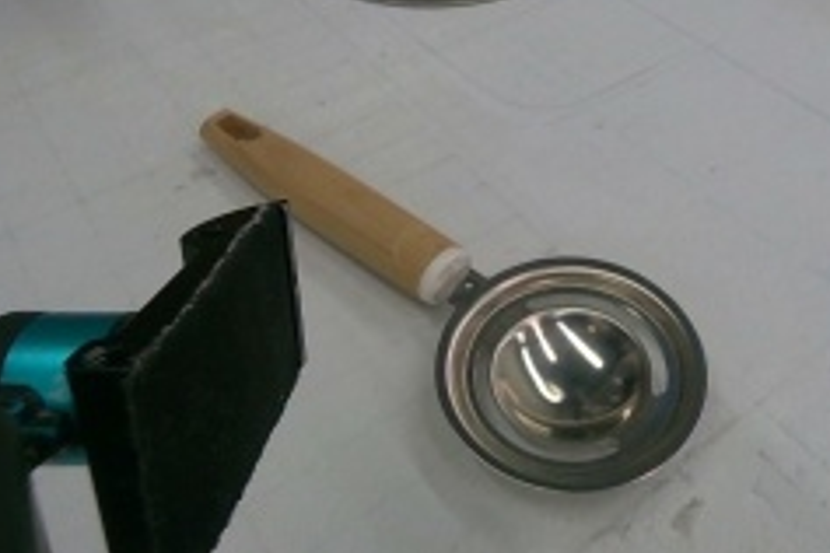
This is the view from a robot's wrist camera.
1. To guide a person at the camera from the scoop at (569,348) to the wooden handle at (404,250), do I say go left or right?
left
2. Is the x-value of the wooden handle at (404,250) larger than that of the scoop at (569,348) in the image?
no
3. If the image is covered over from the top downward, is the scoop at (569,348) hidden before the wooden handle at (404,250)?
no
4. Working up from the photo's lower edge, would the scoop at (569,348) be met sooner than the wooden handle at (404,250)?
yes
